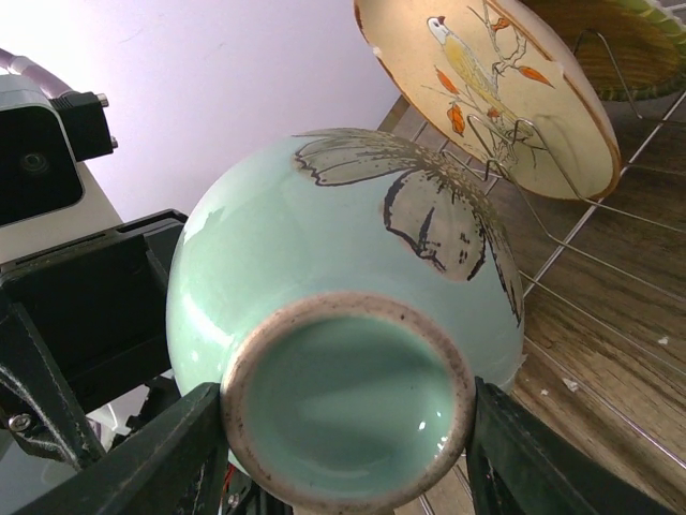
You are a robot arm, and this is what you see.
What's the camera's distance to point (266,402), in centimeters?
8.8 cm

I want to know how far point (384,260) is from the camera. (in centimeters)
9.1 cm

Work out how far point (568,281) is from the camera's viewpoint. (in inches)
11.0 in

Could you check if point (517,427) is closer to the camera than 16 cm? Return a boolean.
true

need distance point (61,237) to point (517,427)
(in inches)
7.0 in

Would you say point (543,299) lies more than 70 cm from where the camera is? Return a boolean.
false

